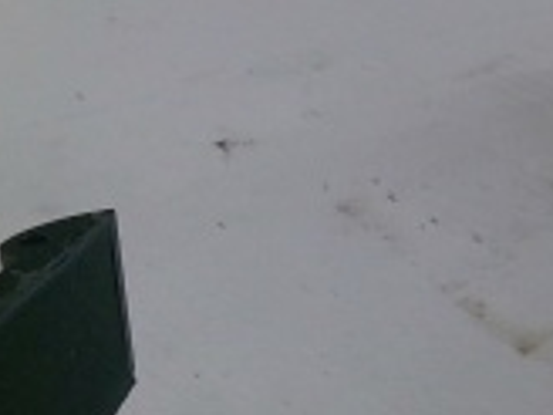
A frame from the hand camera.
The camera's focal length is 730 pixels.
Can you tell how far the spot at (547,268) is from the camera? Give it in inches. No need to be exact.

8

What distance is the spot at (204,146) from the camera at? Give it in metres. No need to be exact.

0.25

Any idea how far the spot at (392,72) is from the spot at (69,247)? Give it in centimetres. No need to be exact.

24

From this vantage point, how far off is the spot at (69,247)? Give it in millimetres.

87

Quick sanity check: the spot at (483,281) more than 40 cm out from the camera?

nope

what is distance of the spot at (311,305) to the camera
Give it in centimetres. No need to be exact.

19

